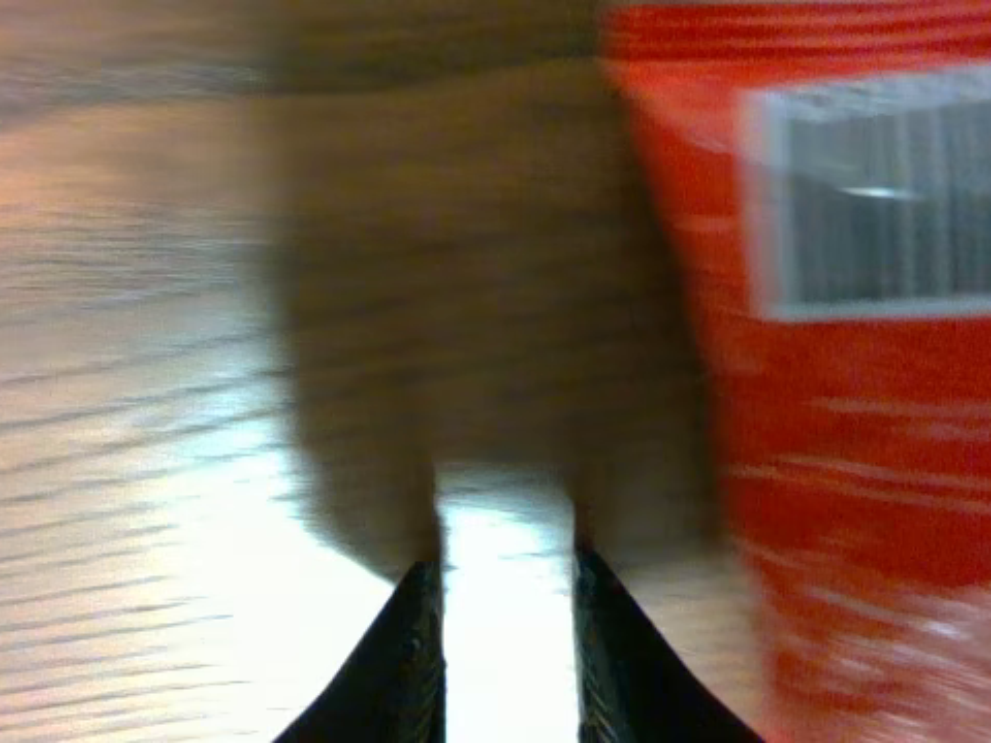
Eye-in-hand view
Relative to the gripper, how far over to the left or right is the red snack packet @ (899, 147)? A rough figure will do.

Right by 0.05 m.

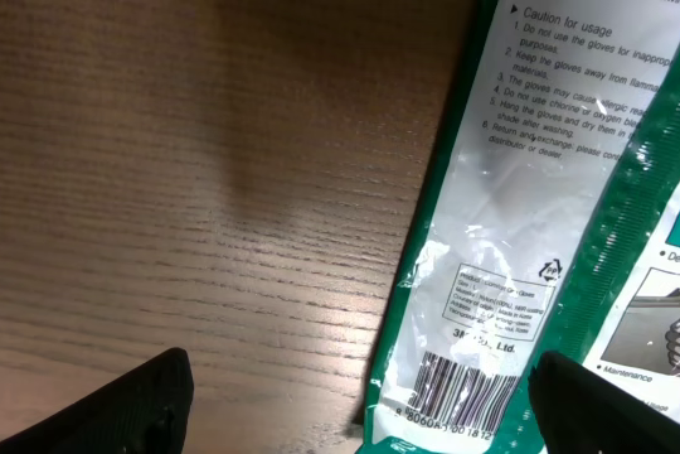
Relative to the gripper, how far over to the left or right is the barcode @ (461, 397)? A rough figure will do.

Right by 0.04 m.

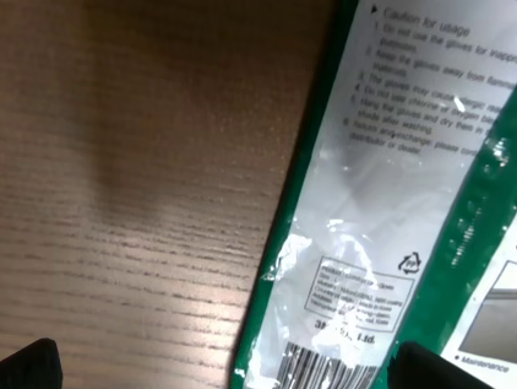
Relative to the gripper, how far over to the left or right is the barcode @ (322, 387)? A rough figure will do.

Right by 0.04 m.

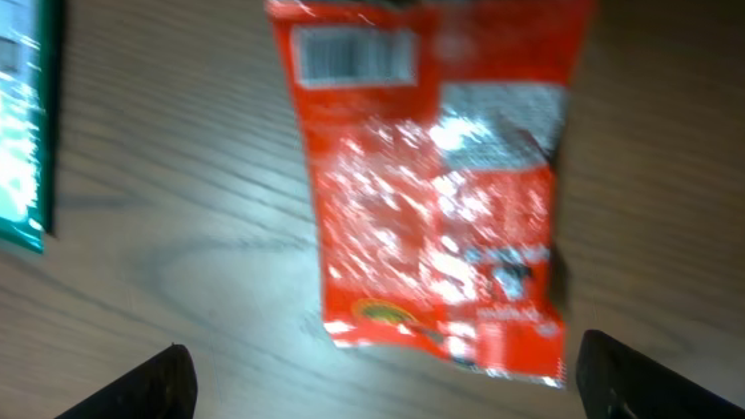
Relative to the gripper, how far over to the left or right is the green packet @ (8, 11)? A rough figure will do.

Left by 0.14 m.

